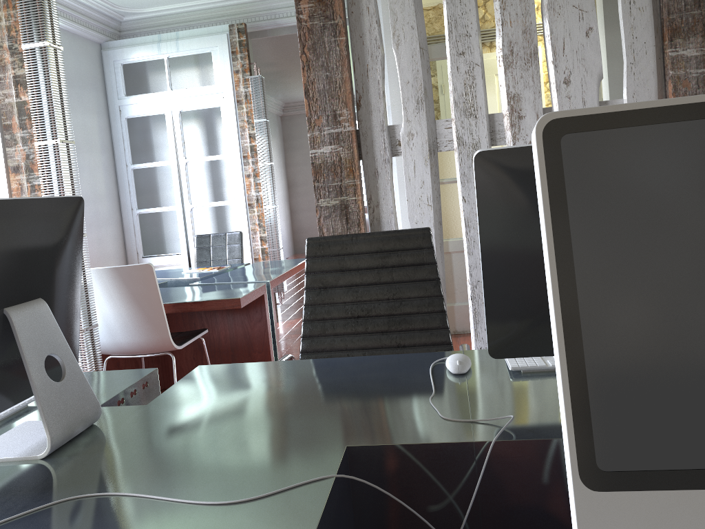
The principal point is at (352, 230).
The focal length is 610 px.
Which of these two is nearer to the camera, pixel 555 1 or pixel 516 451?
pixel 516 451

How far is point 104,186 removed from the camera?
18.5 feet

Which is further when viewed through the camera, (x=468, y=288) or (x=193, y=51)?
(x=193, y=51)

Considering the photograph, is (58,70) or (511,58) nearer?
(511,58)

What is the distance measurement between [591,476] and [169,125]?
5689mm

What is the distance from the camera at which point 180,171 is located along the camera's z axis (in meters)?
5.75

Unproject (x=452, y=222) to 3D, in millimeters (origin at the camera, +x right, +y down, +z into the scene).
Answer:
(754, -57, 4590)

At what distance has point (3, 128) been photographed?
259cm

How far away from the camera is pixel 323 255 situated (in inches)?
79.1

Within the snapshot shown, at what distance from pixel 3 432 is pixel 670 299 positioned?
1.31 m

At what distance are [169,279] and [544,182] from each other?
166 inches

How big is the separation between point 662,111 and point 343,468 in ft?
2.41

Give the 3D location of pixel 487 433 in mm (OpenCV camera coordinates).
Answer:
(230, 345, 1034)

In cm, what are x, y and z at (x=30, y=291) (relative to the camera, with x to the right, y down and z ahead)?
(-64, 12, 121)

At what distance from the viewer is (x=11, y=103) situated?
8.36 feet

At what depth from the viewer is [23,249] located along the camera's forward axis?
3.89ft

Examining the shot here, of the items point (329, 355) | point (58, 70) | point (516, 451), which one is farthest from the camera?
point (58, 70)

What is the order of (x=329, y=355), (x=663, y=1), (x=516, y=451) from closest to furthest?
(x=516, y=451) < (x=329, y=355) < (x=663, y=1)

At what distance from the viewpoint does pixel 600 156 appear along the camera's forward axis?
1.76 feet

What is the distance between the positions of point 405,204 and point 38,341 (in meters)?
1.65

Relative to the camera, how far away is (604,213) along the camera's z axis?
532 millimetres

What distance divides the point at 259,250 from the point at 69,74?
2231 mm

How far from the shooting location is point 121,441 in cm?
116
